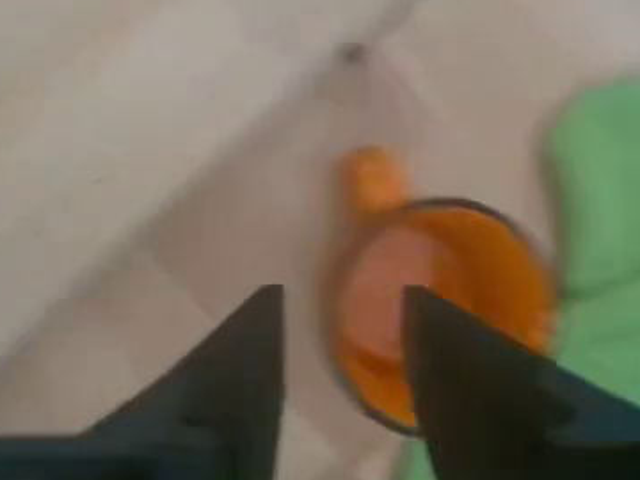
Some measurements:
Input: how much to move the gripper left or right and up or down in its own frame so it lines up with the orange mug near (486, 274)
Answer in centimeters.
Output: 9.7 centimetres right, 8.8 centimetres down
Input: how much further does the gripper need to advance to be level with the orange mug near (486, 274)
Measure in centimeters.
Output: 20.2 centimetres
